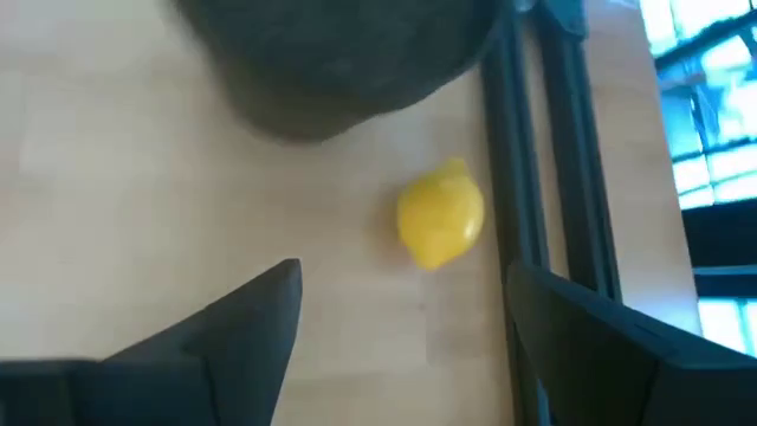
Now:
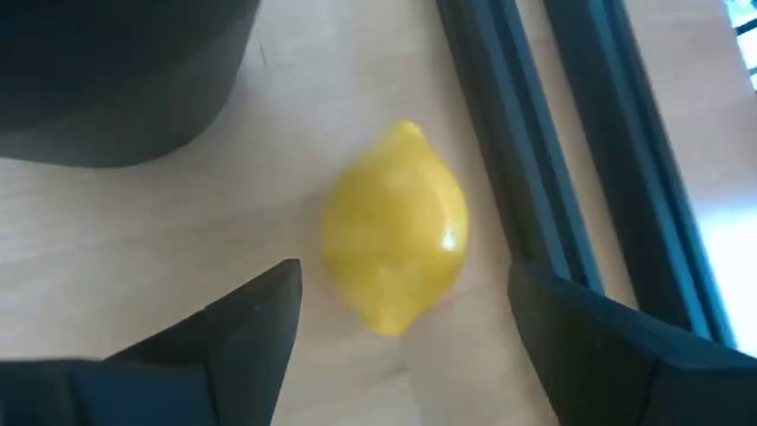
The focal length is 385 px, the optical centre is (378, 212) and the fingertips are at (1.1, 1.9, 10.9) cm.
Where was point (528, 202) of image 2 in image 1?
[516, 220]
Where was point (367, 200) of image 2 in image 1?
[428, 190]
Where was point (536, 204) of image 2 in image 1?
[521, 221]
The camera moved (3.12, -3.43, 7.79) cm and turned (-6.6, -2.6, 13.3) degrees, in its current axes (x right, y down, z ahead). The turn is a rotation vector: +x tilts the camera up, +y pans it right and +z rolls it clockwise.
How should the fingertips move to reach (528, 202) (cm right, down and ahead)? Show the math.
In image 1: (516, 220)
Lens distortion: small
With the camera's turn undone = (516, 220) rotated by (6.6, 2.6, -13.3) degrees = (530, 141)
Disparity in y = 141 - 202 = -61 px
Pixels from centre = 141 - 212 = -71 px
Depth = (focal length * move down - pixels from centre * move ahead) / disparity = (385 * (-3.43) - (-71) * 7.79) / (-61) = (-1320.55 - (-553.09)) / (-61) = -767.46 / (-61) = 12.6 cm
Right of the camera = (x - centre x) * depth / focal length = (528 - 378) * 12.6 / 385 = 4.9 cm
Down from the camera = (y - centre y) * depth / focal length = (202 - 212) * 12.6 / 385 = -0.3 cm
From the fingertips = (right, down, depth) - fingertips = (4.9, -0.3, 12.6) - (1.1, 1.9, 10.9) = (3.8, -2.2, 1.7) cm
Between the fingers? no
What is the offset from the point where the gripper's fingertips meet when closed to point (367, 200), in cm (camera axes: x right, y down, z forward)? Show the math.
In image 1: (428, 190)
Lens distortion: small
With the camera's turn undone = (428, 190) rotated by (6.6, 2.6, -13.3) degrees = (435, 132)
Disparity in x = 435 - 367 = 68 px
Pixels from centre = 435 - 378 = 57 px
Depth = (focal length * move right - pixels from centre * move ahead) / disparity = (385 * 3.12 - 57 * 7.79) / 68 = (1201.2 - 444.03) / 68 = 757.17 / 68 = 11.1 cm
Right of the camera = (x - centre x) * depth / focal length = (367 - 378) * 11.1 / 385 = -0.3 cm
Down from the camera = (y - centre y) * depth / focal length = (200 - 212) * 11.1 / 385 = -0.3 cm
From the fingertips = (right, down, depth) - fingertips = (-0.3, -0.3, 11.1) - (1.1, 1.9, 10.9) = (-1.4, -2.2, 0.2) cm
Between the fingers? no
